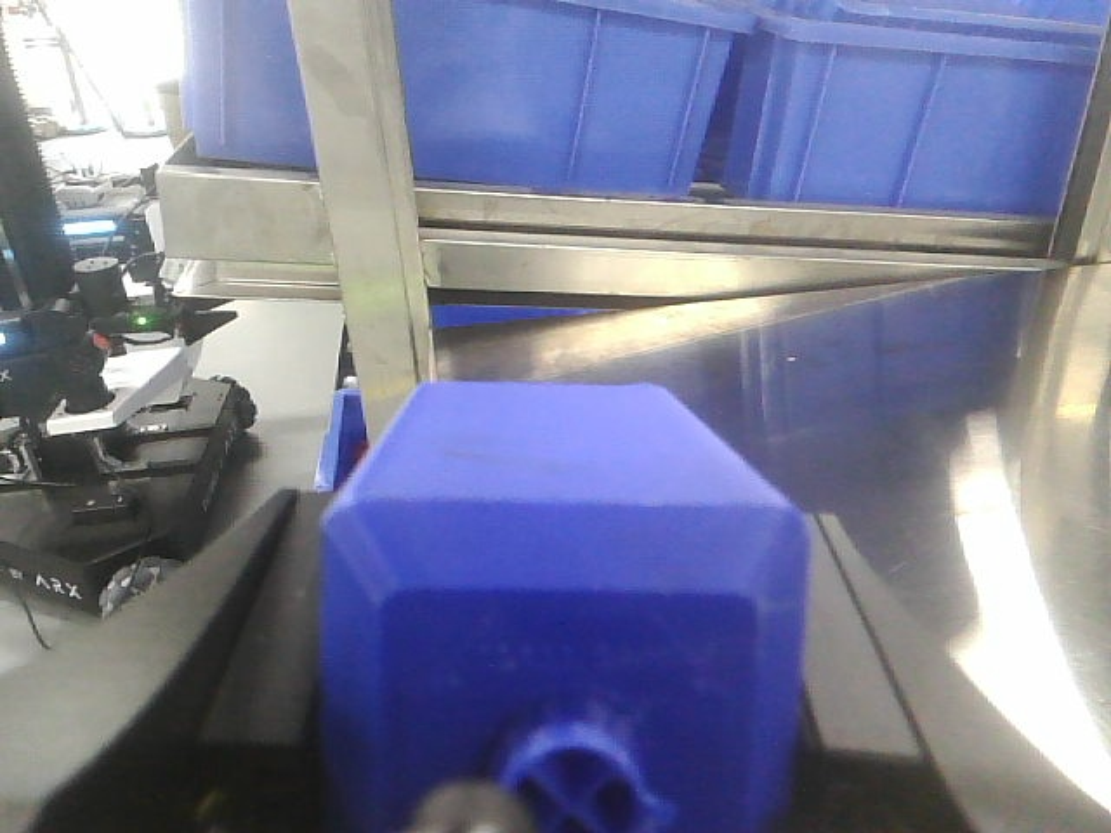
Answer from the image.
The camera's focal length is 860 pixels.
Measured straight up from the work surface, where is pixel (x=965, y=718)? 8.9 in
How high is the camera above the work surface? 11.2 in
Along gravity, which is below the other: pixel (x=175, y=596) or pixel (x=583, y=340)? pixel (x=583, y=340)
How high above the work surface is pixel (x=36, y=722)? 9.2 in
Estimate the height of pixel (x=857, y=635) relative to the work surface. 8.7 in
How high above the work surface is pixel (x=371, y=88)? 7.1 in
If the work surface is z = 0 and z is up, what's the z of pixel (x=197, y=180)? 4.5 in
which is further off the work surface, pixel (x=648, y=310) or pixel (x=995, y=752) pixel (x=995, y=752)
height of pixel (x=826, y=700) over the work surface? 8.8 in
